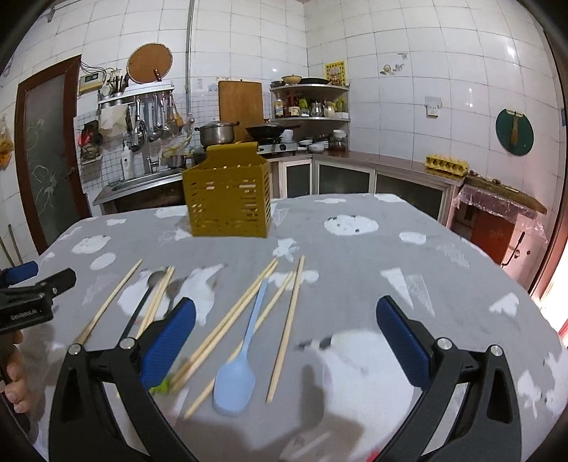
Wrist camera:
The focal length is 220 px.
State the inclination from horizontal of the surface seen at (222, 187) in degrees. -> 89
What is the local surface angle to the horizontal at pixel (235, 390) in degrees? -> 22
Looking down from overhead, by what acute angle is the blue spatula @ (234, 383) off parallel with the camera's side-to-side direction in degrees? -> 78
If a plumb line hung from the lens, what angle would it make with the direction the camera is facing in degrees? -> 64
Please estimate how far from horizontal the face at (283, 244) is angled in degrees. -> 0
